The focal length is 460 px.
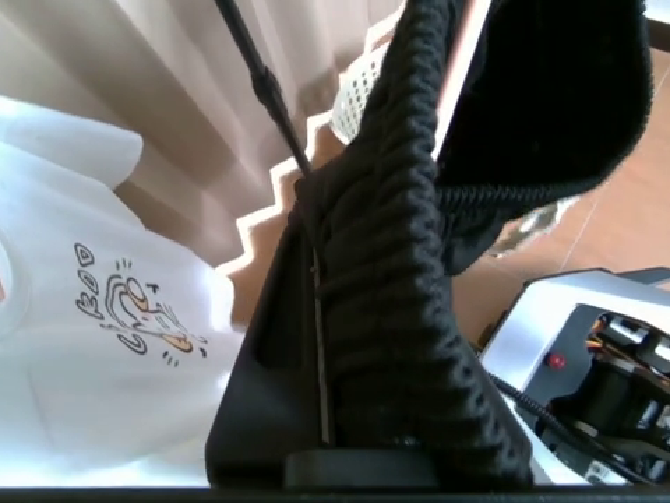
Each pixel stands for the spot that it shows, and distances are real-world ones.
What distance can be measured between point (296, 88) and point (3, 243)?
0.98 m

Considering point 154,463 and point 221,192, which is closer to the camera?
point 154,463

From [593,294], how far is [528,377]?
0.21 meters

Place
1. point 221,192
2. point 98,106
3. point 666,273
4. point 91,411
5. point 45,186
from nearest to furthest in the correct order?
point 91,411 < point 45,186 < point 98,106 < point 666,273 < point 221,192

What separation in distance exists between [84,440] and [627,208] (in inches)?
52.27

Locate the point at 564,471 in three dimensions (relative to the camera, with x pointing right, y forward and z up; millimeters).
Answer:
(423, 851, -406)

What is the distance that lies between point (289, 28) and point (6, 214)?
2.771 ft

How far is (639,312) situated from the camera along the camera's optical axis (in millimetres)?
896

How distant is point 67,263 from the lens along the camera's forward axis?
1.591 ft

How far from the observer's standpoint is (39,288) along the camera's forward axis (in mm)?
411

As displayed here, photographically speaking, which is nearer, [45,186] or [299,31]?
[45,186]

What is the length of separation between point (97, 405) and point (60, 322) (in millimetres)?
89

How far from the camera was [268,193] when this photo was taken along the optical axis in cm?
130.8

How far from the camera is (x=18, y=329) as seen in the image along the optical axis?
0.35m

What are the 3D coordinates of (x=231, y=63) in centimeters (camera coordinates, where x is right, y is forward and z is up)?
(-22.8, 96.5, 41.2)

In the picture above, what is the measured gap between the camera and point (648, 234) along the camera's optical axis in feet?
3.89

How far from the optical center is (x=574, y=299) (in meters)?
0.96

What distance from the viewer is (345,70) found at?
1467 mm

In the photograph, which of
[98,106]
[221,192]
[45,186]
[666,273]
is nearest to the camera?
[45,186]

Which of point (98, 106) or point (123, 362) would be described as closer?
point (123, 362)

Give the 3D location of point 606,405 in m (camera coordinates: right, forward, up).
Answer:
(0.540, 0.923, -0.307)

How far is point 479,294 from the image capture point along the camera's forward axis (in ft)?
4.02

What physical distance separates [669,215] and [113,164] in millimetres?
1302
